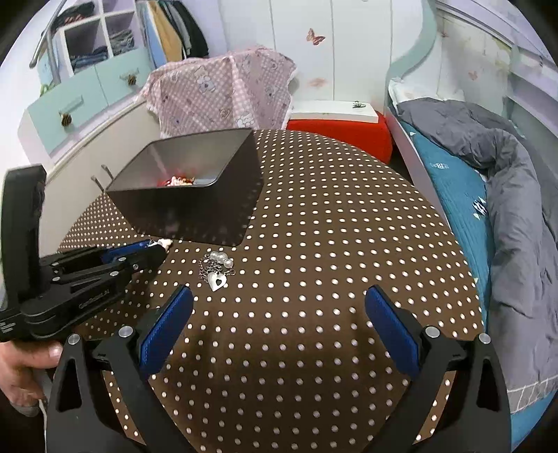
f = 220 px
1. Who's farther from the camera here, the surface at (155, 345) or the tablecloth @ (331, 244)? Format: JSON
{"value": "tablecloth @ (331, 244)"}
2. How far does the camera sit from the surface at (330, 191) (mm)? Format: JSON
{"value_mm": 218}
3. What's the length of the vector from the surface at (330, 191) to the tablecloth @ (331, 244) (mm)? Format: JSON
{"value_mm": 68}
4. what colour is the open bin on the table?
dark brown or black
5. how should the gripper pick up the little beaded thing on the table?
pinch it gently from above
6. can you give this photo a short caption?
gripper over a polka dot tabletop
